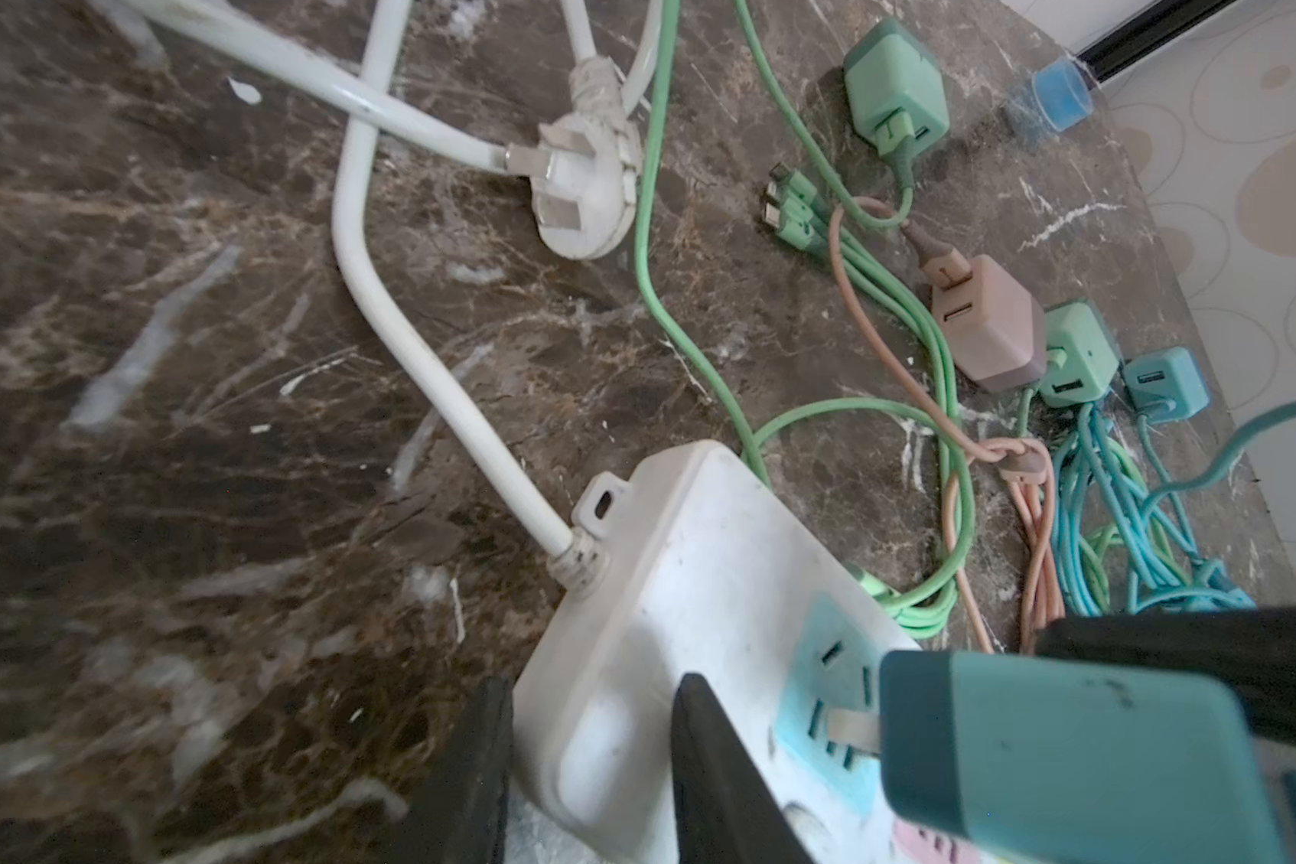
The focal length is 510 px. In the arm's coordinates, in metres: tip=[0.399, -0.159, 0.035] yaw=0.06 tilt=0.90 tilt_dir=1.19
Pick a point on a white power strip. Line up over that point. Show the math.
White power strip: pixel (701, 599)
Where the gripper would land: (585, 711)
Error right in the image ≈ 0.024 m
Error up in the image ≈ 0.018 m
Image right, in the arm's axes = (cos(yaw), sin(yaw)) = (cos(0.06), sin(0.06)) = (0.998, 0.060)
Image up, in the arm's axes = (-sin(yaw), cos(yaw)) = (-0.060, 0.998)
Move = error right · image right + error up · image up = 0.024 · (0.998, 0.060) + 0.018 · (-0.060, 0.998) = (0.023, 0.019) m
Goal = tip + move = (0.399, -0.159) + (0.023, 0.019) = (0.422, -0.140) m
Length of the move = √(0.023² + 0.019²) = 0.030 m
Lined up before moving (within 0.02 m)? 0.030 ≥ 0.02, so no
